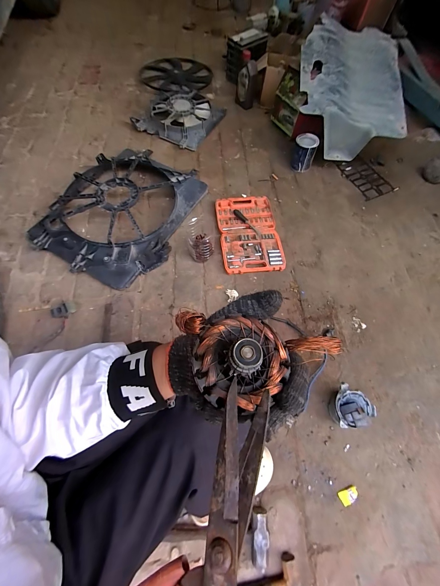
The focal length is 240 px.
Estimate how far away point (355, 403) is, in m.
0.693
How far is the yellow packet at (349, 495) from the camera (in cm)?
67.9
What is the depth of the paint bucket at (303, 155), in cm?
117.9
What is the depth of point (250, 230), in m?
1.024
